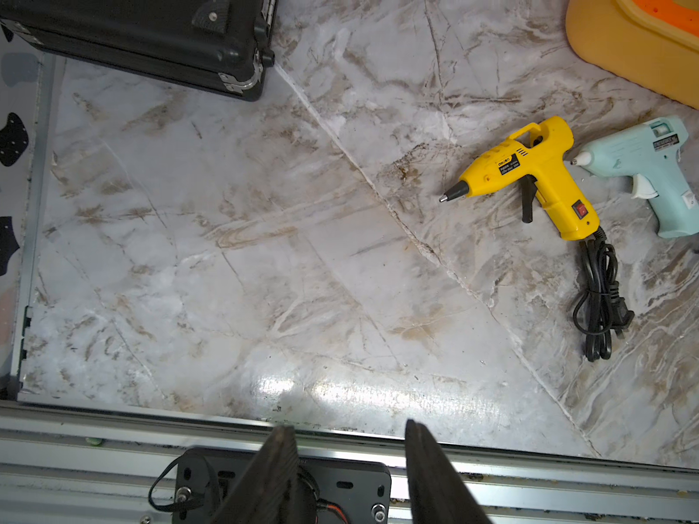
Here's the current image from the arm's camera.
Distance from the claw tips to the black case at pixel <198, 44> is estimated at 26.9 centimeters.
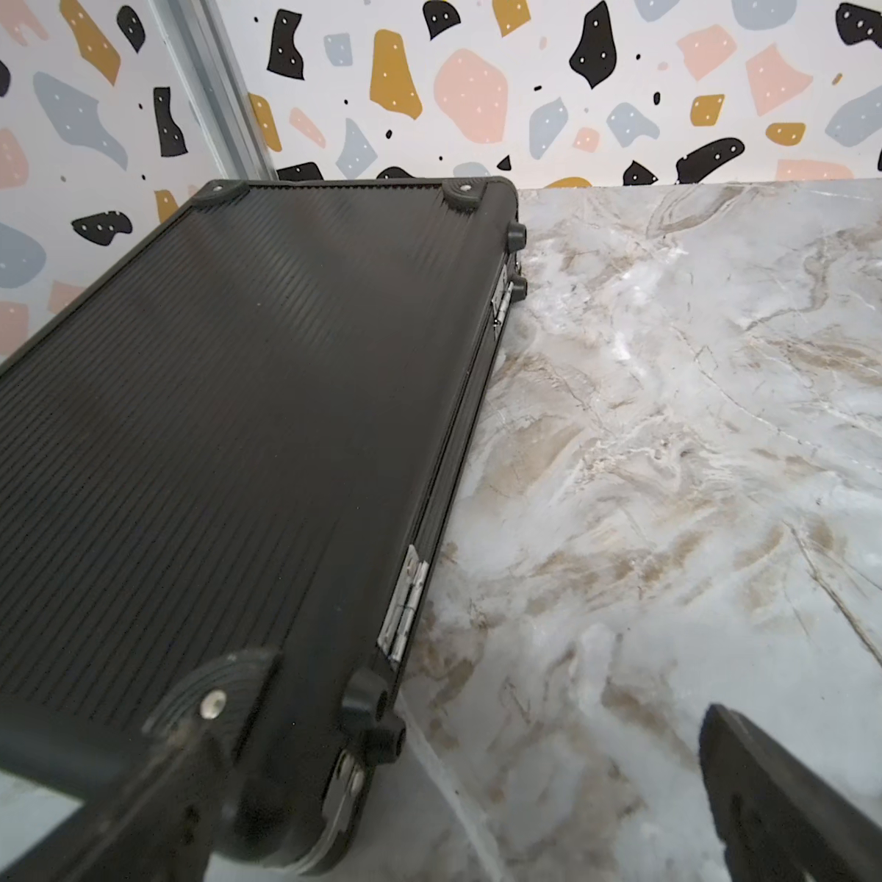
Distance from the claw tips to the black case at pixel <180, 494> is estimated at 12.3 centimeters.
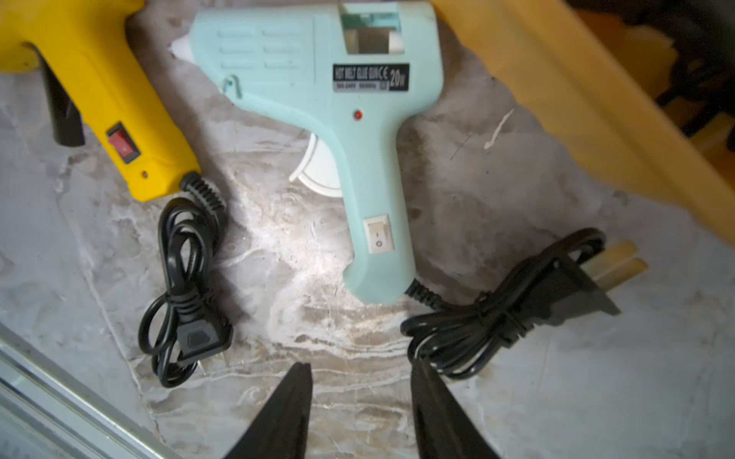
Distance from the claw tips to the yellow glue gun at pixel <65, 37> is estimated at 17.7 centimeters.
